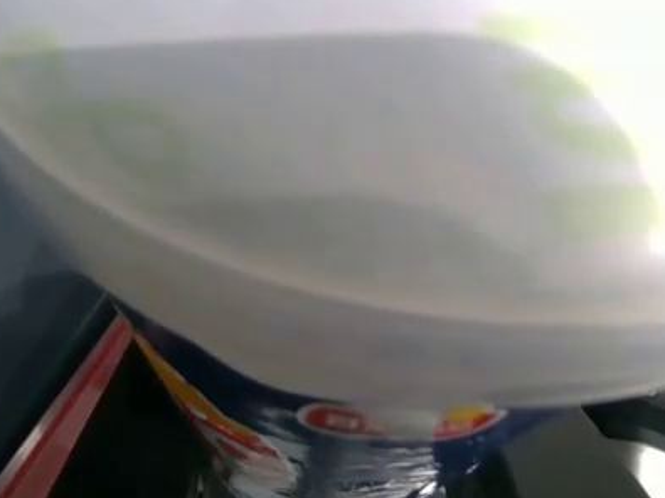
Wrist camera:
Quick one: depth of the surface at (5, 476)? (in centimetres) ~18.2 centimetres
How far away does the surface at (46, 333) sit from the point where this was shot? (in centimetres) ~20.8 centimetres
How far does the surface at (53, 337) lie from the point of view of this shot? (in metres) ~0.209 metres
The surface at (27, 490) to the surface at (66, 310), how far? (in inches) ~2.7 inches
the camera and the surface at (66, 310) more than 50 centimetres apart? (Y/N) N
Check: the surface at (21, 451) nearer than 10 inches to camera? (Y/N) Y
